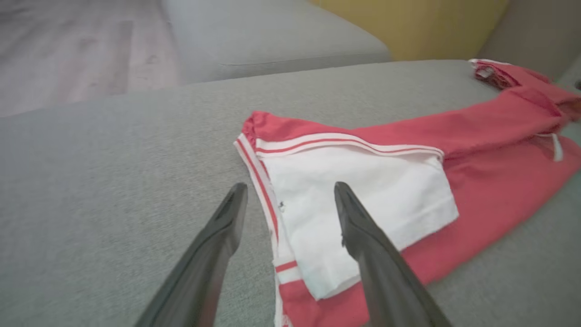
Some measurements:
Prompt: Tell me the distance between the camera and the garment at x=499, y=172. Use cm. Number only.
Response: 21.1

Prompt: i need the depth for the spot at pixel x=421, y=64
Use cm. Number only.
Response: 45.4

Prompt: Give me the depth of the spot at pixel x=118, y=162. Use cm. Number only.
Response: 19.9

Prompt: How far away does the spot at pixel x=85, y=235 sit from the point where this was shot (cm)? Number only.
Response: 15.1

